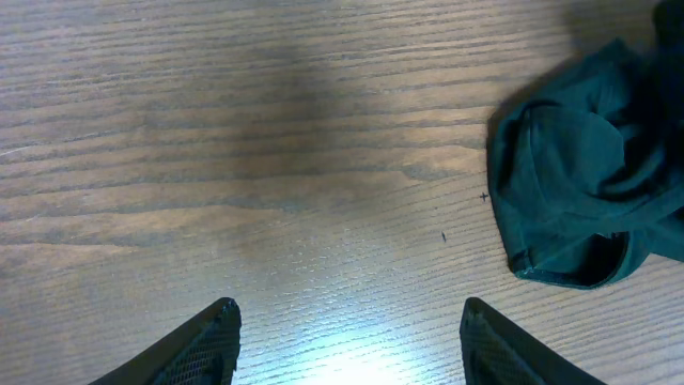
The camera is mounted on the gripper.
- point [487, 298] depth value: 21.8 cm.
- point [494, 268] observed depth: 22.1 cm.
- distance between point [494, 268] and point [487, 298]: 1.9 cm.
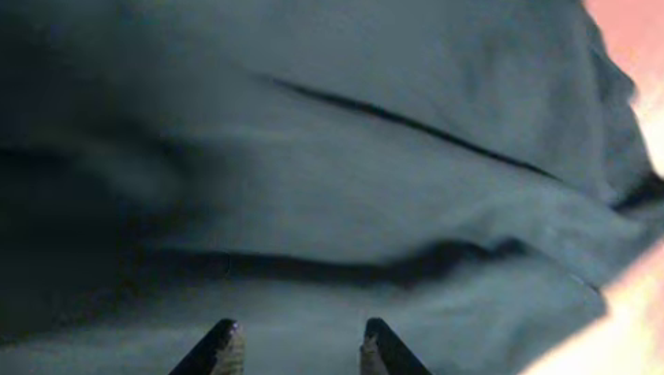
- point [595, 357] depth value: 23.8 cm.
- point [399, 316] observed depth: 17.2 cm.
- distance between point [623, 315] and point [595, 357]: 3.0 cm.
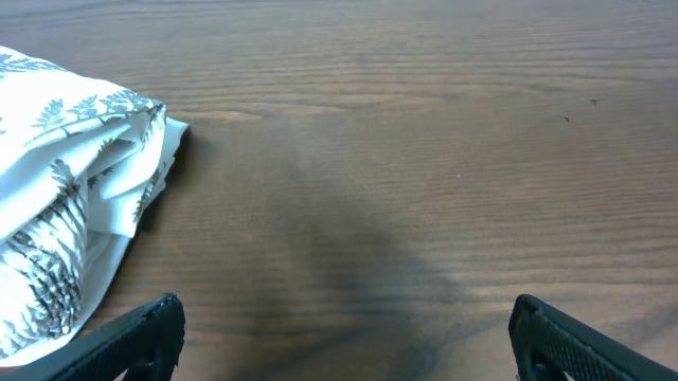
- point [300, 179] depth value: 25.5 cm.
- point [274, 62] observed depth: 34.1 cm.
- distance between point [499, 314] and point [231, 144]: 22.5 cm.
